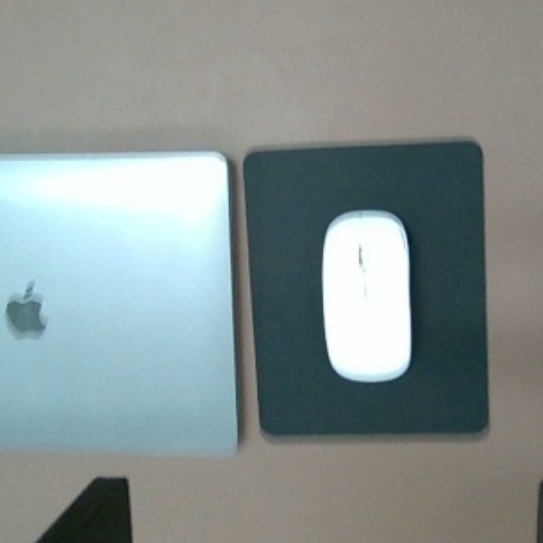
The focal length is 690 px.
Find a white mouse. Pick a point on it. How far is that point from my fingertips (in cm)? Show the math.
Where the fingertips would meet: at (333, 515), depth ≈ 16.4 cm
White mouse: at (365, 274), depth ≈ 45.6 cm
Ahead = object depth - fingertip depth = 45.6 - 16.4 = 29.2 cm
Right of the fingertips ≈ 0.3 cm
Down from the fingertips ≈ -4.9 cm
Straight-line distance = √(ahead² + right² + down²) = √(29.2² + 0.3² + (-4.9)²) = 29.6 cm
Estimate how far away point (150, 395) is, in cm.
48.9
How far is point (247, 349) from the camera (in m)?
0.49
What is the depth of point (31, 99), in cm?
47.6
